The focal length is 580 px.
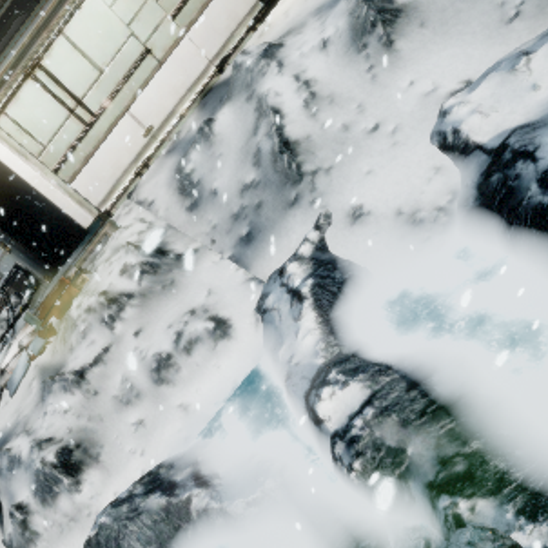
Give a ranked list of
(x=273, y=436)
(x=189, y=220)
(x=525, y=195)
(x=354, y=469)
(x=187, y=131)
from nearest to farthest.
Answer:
(x=354, y=469) < (x=525, y=195) < (x=273, y=436) < (x=189, y=220) < (x=187, y=131)

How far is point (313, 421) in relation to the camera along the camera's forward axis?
5.96m

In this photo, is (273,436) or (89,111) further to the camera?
(89,111)

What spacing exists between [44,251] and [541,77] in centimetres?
863

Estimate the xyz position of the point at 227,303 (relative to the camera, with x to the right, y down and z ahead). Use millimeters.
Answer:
(-685, 436, 8110)

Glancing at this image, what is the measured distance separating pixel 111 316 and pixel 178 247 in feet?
5.66

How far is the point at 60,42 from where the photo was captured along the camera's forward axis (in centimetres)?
1054

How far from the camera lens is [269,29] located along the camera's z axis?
38.8 feet

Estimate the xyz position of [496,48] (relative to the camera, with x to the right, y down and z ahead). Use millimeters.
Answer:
(2486, -2587, 7912)

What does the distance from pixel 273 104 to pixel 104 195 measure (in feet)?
13.7

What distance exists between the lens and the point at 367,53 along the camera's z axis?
8868 mm

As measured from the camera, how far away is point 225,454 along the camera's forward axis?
261 inches

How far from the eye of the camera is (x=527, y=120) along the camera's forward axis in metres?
6.76

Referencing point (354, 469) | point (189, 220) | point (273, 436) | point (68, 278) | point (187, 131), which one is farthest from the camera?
point (187, 131)

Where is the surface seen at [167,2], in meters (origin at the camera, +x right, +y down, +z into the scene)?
(-2.08, -5.00, 11.35)

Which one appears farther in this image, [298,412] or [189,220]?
[189,220]

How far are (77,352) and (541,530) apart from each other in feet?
21.8

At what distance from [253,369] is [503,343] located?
3.03 m

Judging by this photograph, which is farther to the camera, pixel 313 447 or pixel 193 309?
pixel 193 309

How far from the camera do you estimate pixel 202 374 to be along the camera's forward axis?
24.9ft

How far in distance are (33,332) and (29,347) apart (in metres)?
0.38

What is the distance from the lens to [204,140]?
10.1 m

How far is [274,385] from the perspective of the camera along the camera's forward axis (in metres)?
7.00
